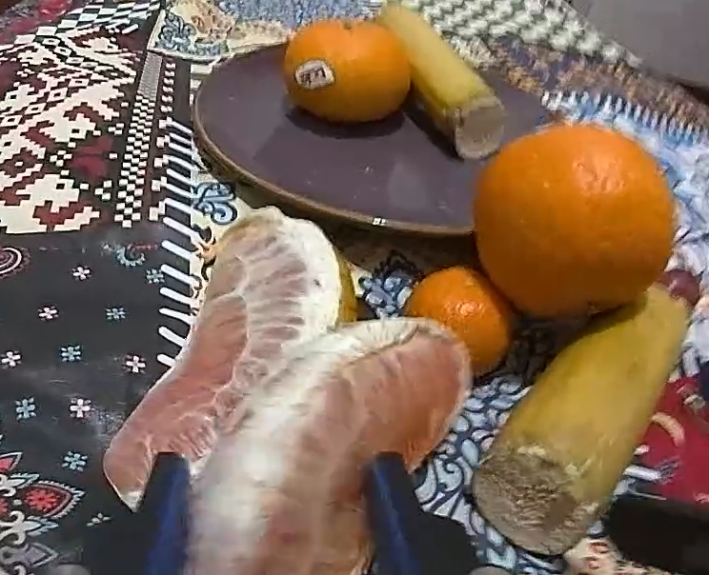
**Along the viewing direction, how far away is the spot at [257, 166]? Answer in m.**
Around 0.229 m.

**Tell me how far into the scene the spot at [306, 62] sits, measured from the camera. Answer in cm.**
Around 25.8 cm.

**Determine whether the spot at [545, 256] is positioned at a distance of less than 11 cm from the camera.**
No.

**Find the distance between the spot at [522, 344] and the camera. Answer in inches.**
Around 7.7 in.

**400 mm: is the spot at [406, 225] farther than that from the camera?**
No.

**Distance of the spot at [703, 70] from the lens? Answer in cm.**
Around 190.5 cm.

